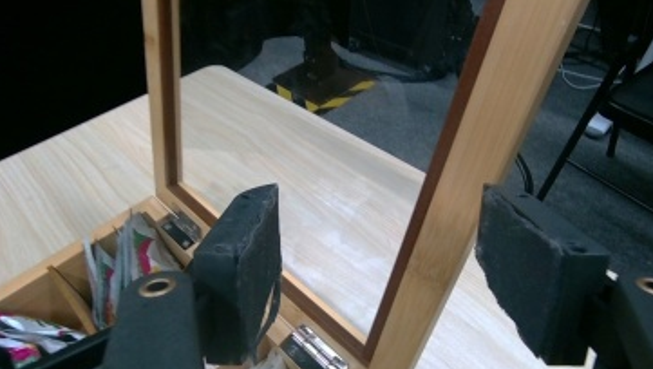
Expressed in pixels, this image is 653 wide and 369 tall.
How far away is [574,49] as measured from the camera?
5.933 feet

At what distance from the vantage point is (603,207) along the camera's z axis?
1.160 meters

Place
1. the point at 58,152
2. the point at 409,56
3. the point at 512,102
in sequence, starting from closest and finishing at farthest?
the point at 512,102 < the point at 409,56 < the point at 58,152

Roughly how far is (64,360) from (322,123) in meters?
0.135

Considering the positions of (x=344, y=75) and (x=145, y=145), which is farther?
(x=145, y=145)

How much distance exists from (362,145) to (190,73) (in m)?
0.131

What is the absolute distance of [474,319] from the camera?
0.302m

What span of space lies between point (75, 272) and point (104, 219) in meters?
0.130

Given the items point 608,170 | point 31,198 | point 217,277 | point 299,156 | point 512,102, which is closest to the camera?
point 217,277

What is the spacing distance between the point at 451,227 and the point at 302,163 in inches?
3.39

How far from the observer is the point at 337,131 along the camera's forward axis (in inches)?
6.90

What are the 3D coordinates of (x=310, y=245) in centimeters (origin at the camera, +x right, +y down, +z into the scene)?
(-0.8, 3.3, 21.3)

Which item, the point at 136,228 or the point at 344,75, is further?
the point at 136,228

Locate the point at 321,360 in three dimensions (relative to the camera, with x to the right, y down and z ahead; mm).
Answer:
(-3, 97, 215)

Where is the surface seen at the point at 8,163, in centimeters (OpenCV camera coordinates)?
(-36.3, -2.4, 46.3)

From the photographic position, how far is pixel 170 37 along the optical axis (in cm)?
24.0

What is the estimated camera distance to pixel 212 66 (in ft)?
0.736

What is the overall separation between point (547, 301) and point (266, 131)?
16.6 cm

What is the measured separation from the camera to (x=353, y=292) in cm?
19.9

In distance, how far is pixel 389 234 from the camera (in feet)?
0.568

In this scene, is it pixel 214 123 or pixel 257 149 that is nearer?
pixel 257 149

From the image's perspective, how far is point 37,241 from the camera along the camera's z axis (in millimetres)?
380

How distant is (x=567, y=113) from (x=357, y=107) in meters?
1.626
